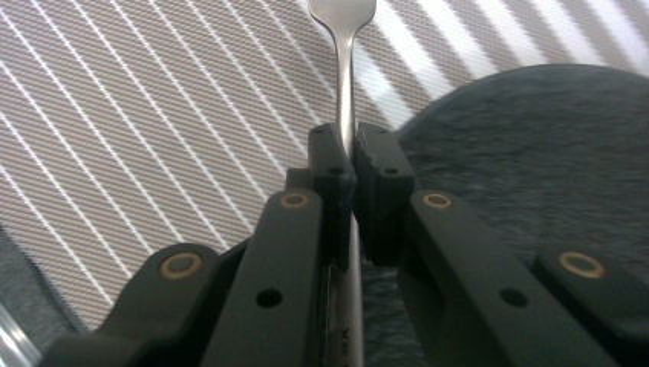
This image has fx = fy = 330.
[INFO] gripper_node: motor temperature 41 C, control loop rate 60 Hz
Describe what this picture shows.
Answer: A black two-fingered gripper holds a shiny metal utensil over a striped woven mat and a dark, round-edged surface.
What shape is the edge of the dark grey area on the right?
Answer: Curved, like part of a circle
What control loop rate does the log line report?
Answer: The log line reports a control loop rate of 60 Hz.
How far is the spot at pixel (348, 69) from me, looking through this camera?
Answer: 120 mm
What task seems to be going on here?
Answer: A gripper is picking up or moving a metal utensil.
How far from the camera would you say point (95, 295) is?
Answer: 134 mm
